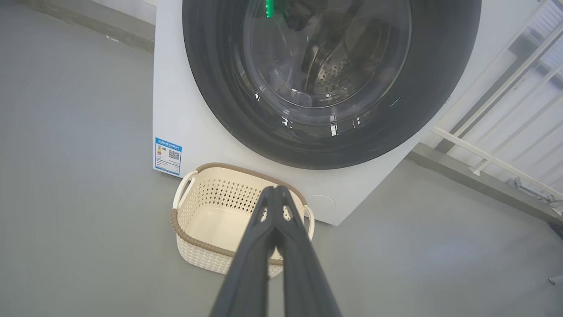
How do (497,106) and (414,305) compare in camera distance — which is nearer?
(414,305)

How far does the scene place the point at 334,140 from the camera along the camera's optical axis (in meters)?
0.443

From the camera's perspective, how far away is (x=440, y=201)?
1060 millimetres

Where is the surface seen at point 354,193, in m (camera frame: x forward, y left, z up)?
(0.565, -0.192, -0.102)

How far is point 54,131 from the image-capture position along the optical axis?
21.05 inches

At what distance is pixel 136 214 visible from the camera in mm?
470

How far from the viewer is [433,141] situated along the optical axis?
1.465m

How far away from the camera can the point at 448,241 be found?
32.72 inches

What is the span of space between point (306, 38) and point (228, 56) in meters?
0.141

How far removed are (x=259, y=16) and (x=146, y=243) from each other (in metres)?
0.485

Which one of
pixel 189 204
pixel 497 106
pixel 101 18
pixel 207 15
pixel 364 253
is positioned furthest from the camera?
pixel 497 106

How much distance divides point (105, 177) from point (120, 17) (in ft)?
3.028

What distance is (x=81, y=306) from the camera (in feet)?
1.066

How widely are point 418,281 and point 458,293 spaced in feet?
0.530

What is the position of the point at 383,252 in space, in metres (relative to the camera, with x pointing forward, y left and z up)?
(0.661, -0.317, -0.304)

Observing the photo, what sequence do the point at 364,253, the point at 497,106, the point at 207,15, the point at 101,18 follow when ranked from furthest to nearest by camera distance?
the point at 497,106 → the point at 101,18 → the point at 364,253 → the point at 207,15

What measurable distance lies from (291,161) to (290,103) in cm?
12.3

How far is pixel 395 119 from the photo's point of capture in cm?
40.2

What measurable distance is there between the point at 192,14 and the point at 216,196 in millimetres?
395

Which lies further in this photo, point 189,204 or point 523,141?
point 523,141

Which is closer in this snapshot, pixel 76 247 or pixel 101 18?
pixel 76 247

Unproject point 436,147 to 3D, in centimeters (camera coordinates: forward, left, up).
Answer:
(149.3, -109.1, 4.9)

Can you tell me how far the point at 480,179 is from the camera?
135.4cm
